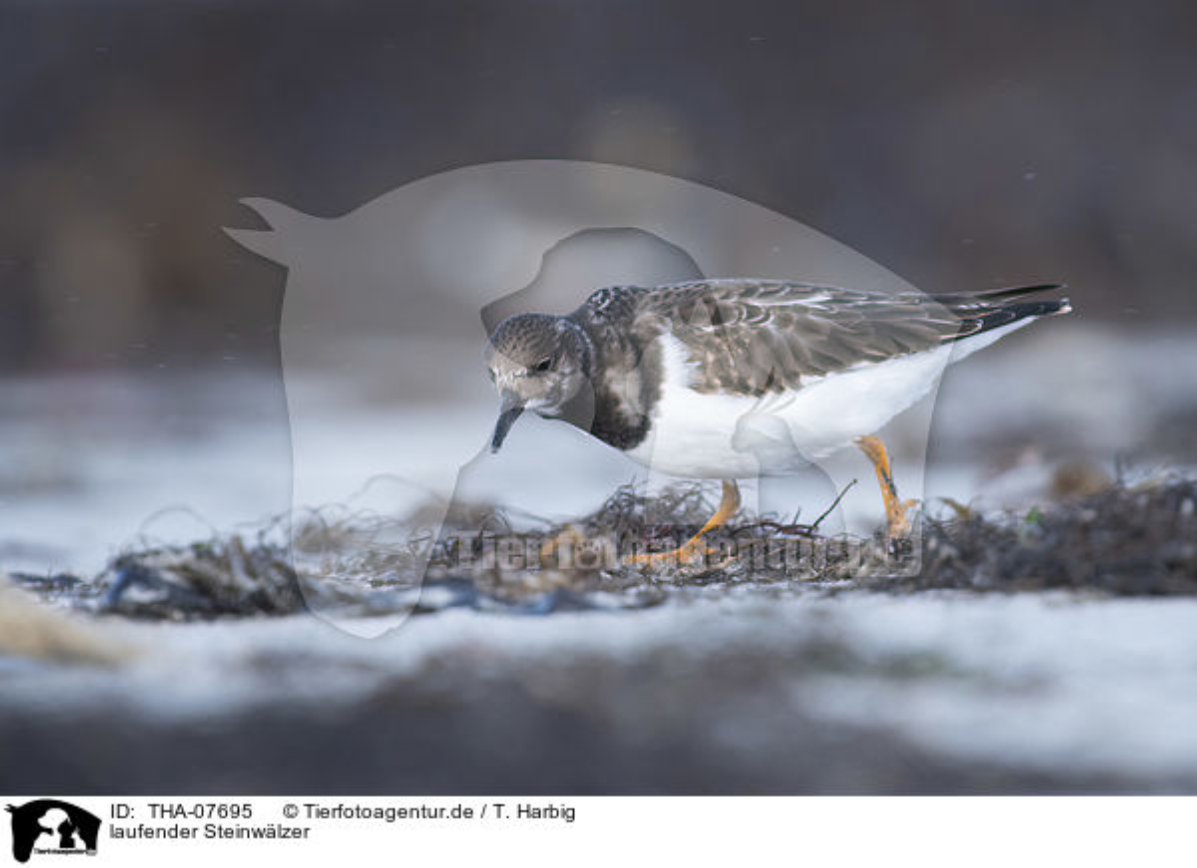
The z-distance from the camera to the ruddy turnstone is 50 cm.
The ruddy turnstone measures 8 cm across.
